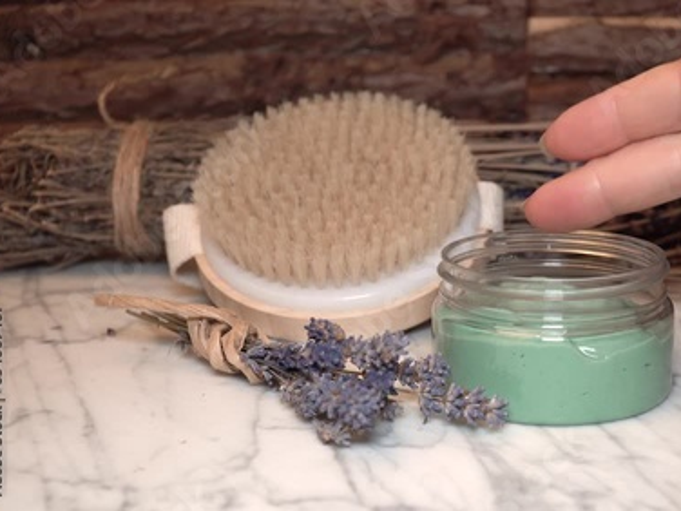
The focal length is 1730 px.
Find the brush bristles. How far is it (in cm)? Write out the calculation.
Pixel: (335, 187)
Edges: (198, 205), (473, 169)
Size in the image = √((473 − 198)² + (205 − 169)²) = 277 px
Actual size ≈ 9.6 cm
Distance = focal length × actual size ÷ size in the image = 1730 × 9.6 ÷ 277 = 60.0 cm
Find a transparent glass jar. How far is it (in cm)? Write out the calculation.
Pixel: (558, 323)
Edges: (437, 296), (671, 350)
Size in the image = √((671 − 437)² + (350 − 296)²) = 240 px
Actual size ≈ 7.3 cm
Distance = focal length × actual size ÷ size in the image = 1730 × 7.3 ÷ 240 = 52.6 cm
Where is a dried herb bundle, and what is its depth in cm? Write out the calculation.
Pixel: (325, 368)
Edges: (96, 299), (502, 419)
Size in the image = √((502 − 96)² + (419 − 299)²) = 423 px
Actual size ≈ 12.8 cm
Distance = focal length × actual size ÷ size in the image = 1730 × 12.8 ÷ 423 = 52.3 cm
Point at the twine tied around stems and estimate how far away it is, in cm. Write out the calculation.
Pixel: (129, 176)
Edges: (127, 78), (133, 258)
Size in the image = √((133 − 127)² + (258 − 78)²) = 180 px
Actual size ≈ 6.8 cm
Distance = focal length × actual size ÷ size in the image = 1730 × 6.8 ÷ 180 = 65.4 cm
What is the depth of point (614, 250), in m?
0.571
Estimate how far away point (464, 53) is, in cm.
71.5
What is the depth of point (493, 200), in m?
0.626
